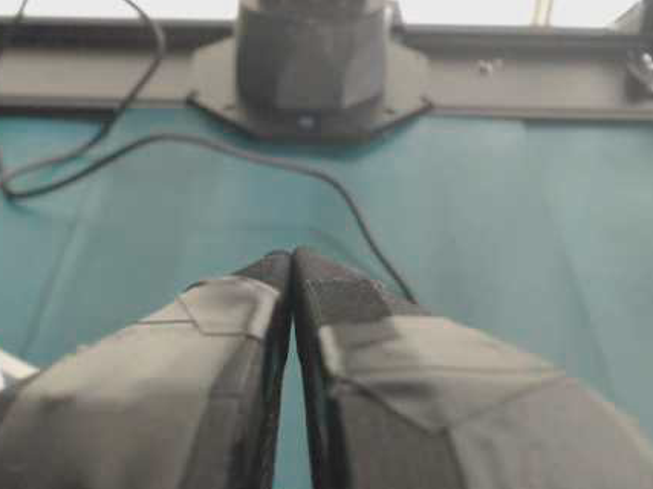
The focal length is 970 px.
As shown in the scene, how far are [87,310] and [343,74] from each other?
0.288 m

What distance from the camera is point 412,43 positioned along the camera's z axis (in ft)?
3.042

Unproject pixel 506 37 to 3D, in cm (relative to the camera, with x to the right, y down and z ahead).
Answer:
(17.2, -19.8, 93.0)

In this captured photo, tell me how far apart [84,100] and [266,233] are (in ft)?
0.777

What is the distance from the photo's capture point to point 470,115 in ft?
2.615

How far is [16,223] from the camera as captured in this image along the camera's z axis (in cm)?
65.8

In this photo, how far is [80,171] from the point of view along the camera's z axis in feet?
2.338

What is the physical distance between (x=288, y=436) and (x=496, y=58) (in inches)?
20.11

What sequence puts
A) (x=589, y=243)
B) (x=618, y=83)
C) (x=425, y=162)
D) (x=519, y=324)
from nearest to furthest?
(x=519, y=324)
(x=589, y=243)
(x=425, y=162)
(x=618, y=83)

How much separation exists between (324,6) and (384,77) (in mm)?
82

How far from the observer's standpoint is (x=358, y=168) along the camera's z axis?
731 mm

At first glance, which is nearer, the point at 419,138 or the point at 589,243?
the point at 589,243

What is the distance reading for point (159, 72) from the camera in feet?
2.810

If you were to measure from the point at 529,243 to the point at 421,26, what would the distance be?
1.122 ft

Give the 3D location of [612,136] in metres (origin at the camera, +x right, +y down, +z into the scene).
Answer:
(0.229, -0.086, 0.784)

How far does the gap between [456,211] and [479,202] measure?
2.2cm

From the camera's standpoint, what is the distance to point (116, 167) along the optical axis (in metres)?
0.720

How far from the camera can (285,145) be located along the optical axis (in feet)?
2.464

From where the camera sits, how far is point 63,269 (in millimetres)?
620

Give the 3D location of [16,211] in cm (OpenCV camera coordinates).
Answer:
(-21.5, -2.3, 67.0)

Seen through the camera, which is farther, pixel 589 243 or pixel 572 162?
pixel 572 162

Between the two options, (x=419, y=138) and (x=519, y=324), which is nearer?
(x=519, y=324)

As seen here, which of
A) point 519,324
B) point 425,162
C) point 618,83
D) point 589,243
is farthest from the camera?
point 618,83
